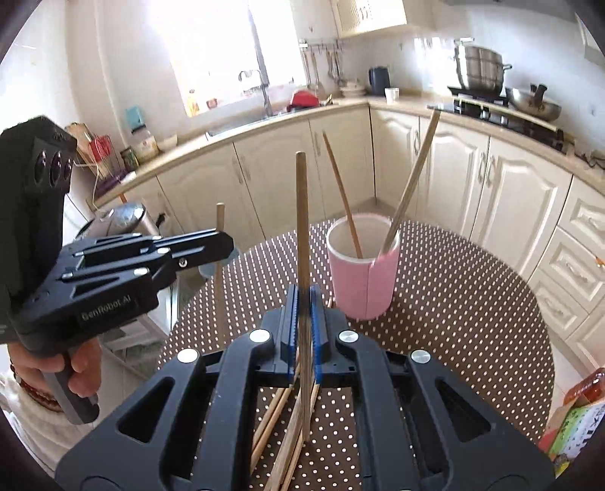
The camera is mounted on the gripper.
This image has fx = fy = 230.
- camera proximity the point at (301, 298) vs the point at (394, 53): point at (301, 298)
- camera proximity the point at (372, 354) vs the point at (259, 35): point at (372, 354)
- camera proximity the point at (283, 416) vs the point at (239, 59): point at (283, 416)
